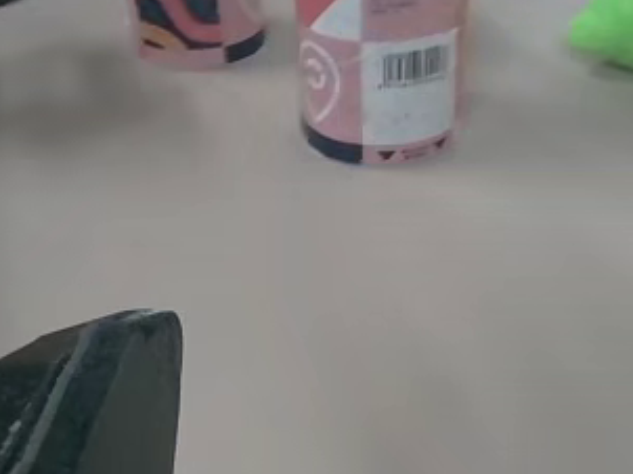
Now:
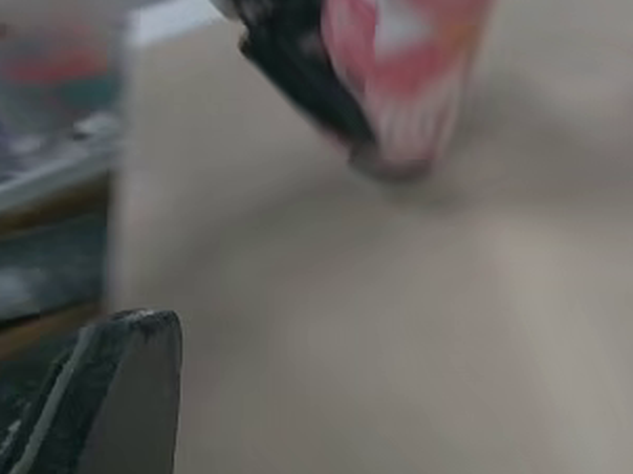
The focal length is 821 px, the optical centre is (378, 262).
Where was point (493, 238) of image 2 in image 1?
[16, 292]
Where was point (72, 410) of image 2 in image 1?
on the gripper
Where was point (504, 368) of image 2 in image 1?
out of view
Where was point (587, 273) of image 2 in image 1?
hidden
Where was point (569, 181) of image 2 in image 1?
[136, 219]
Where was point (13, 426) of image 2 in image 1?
on the gripper
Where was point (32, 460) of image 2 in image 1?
on the gripper
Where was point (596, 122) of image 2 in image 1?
[187, 147]
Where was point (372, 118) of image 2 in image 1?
moved
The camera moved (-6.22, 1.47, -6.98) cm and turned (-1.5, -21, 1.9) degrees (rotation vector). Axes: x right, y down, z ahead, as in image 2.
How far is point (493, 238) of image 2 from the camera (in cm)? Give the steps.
Same point in image 1: (16, 292)
Lens distortion: small
Without the rotation = (16, 292) rotated by (1.5, 21, -1.9) degrees = (339, 275)
Parallax in x = 339 - 493 = -154 px
Pixels from centre = 339 - 378 = -39 px
Depth = (focal length * move right - pixels from centre * move ahead) / parallax = (821 * (-6.22) - (-39) * (-6.98)) / (-154) = (-5106.62 - 272.22) / (-154) = -5378.84 / (-154) = 34.9 cm
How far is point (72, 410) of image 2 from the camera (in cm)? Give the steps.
Same point in image 1: it moves with the camera, so can't triangulate
Depth by eye ≈ 6.7 cm
